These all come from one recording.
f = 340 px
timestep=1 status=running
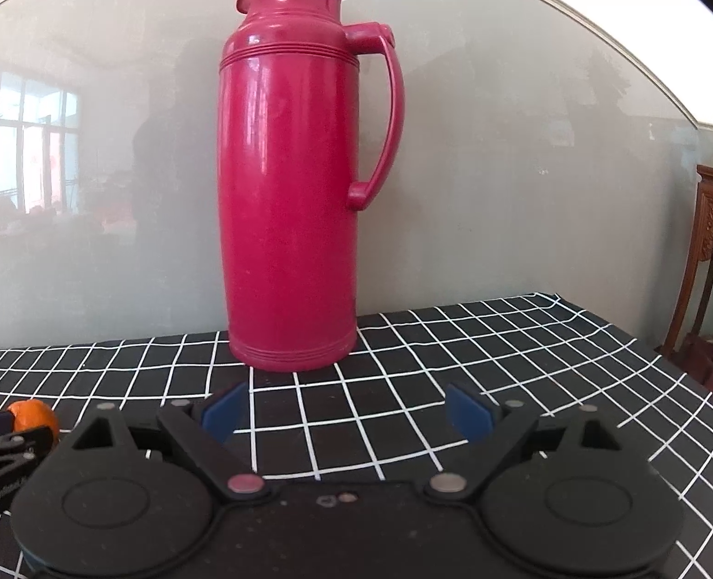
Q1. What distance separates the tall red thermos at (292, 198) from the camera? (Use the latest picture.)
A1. around 0.265 m

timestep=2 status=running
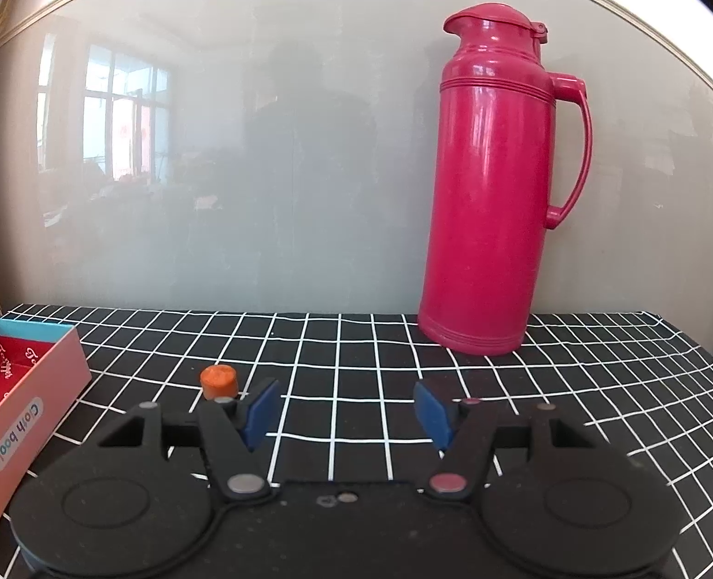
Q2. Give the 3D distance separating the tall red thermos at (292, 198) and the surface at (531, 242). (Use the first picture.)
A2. around 0.400 m

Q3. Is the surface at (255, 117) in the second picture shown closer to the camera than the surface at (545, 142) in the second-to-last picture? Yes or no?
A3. yes

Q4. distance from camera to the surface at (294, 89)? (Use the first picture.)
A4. around 0.235 m

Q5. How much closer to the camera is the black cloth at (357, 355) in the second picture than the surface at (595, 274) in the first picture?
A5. 0.227 m

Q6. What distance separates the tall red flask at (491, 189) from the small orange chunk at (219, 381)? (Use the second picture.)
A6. around 0.299 m

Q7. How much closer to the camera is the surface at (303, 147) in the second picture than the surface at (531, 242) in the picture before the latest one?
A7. 0.106 m

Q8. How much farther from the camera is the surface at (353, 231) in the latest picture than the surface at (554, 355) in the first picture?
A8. 0.097 m

